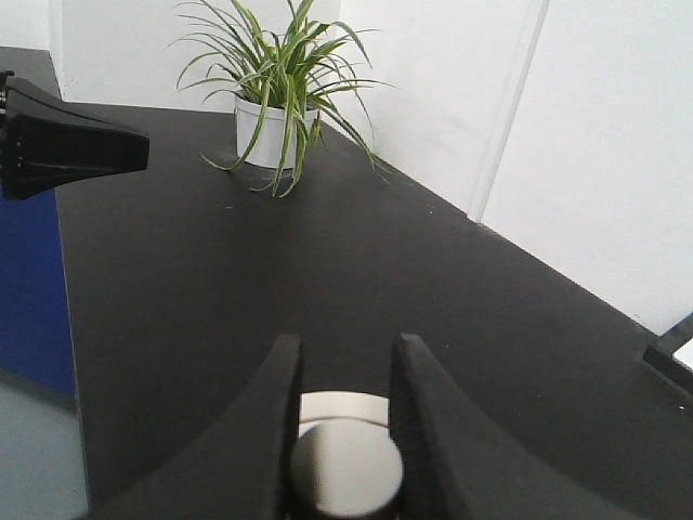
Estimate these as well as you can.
the surface at (652, 463) distance from lens ... 20.6 inches
point-to-point distance the surface at (69, 137)–the surface at (283, 395) ... 9.8 inches
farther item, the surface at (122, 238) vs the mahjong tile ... no mahjong tile in this image
pixel of the potted spider plant ... (284, 99)
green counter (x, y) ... not in view
